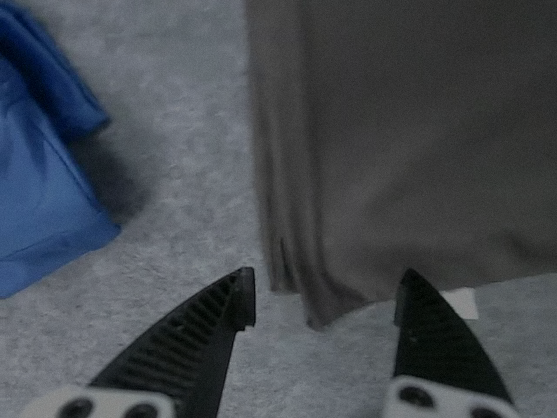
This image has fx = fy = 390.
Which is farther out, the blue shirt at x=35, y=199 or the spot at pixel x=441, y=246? the spot at pixel x=441, y=246
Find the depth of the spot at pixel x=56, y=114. 17.4 centimeters
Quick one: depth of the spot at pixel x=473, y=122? 17.6 centimeters
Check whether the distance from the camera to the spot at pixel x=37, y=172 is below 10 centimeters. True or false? false
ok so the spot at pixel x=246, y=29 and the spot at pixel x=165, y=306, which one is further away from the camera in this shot the spot at pixel x=165, y=306
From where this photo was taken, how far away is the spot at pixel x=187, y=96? 17.2 centimeters
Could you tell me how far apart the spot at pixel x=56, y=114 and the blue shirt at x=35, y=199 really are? 4.3 centimeters
